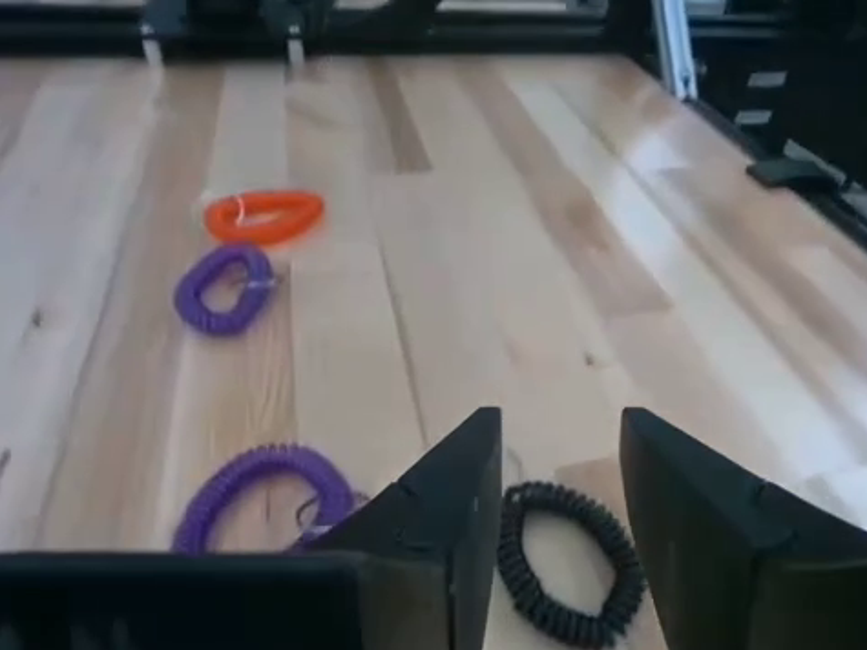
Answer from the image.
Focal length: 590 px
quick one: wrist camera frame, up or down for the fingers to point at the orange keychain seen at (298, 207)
up
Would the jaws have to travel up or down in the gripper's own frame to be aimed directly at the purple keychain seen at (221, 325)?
down
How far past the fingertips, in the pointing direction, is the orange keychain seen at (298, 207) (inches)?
9.1
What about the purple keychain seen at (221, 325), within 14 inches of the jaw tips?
yep
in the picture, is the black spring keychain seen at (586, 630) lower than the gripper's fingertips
yep
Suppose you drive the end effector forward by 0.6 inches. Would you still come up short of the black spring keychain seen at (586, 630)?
yep
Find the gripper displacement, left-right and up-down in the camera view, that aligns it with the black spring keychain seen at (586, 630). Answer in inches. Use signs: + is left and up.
[-0.5, -3.4]
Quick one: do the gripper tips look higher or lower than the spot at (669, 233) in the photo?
lower
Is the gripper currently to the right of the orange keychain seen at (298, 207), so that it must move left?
yep
